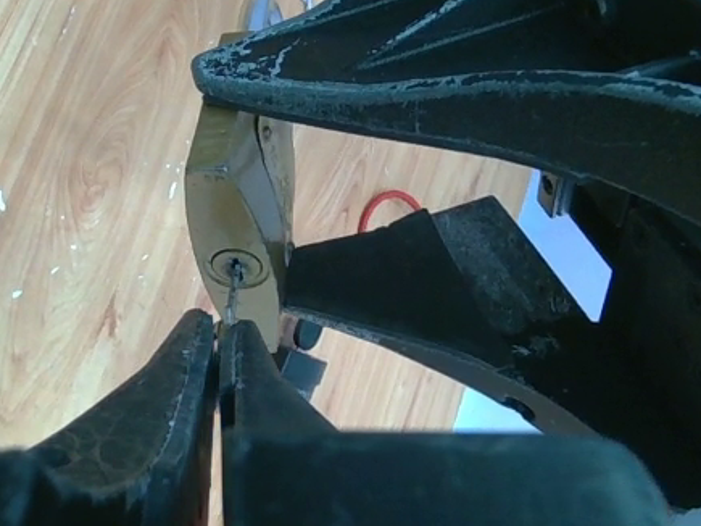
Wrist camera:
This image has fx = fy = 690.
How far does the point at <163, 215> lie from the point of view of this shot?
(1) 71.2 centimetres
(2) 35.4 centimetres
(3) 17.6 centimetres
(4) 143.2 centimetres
2
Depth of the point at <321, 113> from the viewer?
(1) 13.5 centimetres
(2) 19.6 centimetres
1
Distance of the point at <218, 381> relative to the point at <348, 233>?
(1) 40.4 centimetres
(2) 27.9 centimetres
1
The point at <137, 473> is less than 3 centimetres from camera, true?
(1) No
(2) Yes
1
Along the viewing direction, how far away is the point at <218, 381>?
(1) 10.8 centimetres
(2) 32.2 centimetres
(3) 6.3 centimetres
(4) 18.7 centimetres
1
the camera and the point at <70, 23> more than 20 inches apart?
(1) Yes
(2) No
2
